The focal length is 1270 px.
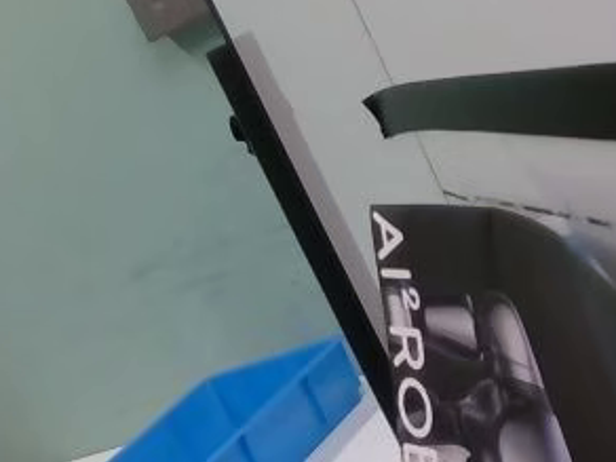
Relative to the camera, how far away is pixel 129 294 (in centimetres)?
181.2

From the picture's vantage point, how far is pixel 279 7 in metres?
0.565

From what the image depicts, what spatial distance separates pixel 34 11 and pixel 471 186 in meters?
1.401

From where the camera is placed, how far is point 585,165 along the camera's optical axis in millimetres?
271

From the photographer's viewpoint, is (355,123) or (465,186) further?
(355,123)

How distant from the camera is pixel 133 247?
5.828ft

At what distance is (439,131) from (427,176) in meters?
0.053

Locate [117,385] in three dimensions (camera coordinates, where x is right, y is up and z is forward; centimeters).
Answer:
(-28.0, -22.7, 189.3)

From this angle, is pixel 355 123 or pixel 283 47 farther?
pixel 283 47

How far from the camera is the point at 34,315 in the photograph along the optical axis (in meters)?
1.911

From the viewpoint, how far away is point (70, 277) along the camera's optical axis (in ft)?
6.067

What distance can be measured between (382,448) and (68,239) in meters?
0.653

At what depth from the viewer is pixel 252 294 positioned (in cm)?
171.7

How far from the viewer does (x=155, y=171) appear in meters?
1.707

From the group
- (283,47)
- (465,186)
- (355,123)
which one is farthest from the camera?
(283,47)

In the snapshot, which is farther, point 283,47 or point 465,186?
point 283,47

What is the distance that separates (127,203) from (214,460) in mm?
518

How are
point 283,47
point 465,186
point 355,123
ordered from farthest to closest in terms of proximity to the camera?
1. point 283,47
2. point 355,123
3. point 465,186

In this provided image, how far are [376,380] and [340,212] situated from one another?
112mm

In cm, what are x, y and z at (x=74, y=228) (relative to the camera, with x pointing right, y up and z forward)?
(-32.3, 0.2, 180.9)

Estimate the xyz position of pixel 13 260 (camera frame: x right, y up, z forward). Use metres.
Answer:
(-0.424, -0.044, 1.886)

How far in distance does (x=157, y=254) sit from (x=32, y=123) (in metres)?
0.242

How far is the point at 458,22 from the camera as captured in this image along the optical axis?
310 millimetres
